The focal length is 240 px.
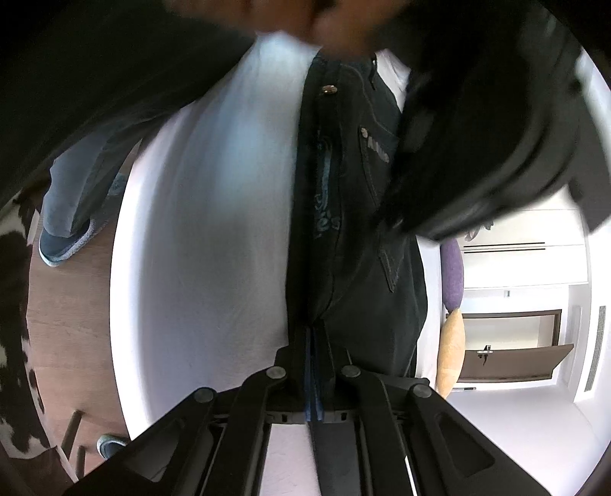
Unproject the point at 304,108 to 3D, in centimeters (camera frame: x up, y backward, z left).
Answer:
(12.1, -15.1, 0.1)

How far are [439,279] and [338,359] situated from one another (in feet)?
3.317

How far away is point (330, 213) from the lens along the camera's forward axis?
134 mm

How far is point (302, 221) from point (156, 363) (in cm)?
11.1

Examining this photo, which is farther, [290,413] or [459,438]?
[290,413]

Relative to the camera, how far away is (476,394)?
206.2 centimetres

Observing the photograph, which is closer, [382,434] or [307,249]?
[382,434]

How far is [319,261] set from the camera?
13.0 centimetres

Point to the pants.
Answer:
(363, 267)

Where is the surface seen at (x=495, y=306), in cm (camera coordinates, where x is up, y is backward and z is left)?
(-54.1, -235.3, -251.4)

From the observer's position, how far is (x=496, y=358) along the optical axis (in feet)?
6.594

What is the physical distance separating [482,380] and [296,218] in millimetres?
3372

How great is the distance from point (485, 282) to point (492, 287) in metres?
0.131

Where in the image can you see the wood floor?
(69, 324)

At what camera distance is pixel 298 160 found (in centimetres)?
14.3

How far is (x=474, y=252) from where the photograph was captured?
236.6cm

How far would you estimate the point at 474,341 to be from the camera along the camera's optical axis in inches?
100.75

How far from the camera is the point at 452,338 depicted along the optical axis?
87.1 cm

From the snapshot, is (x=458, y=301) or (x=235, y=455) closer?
(x=235, y=455)
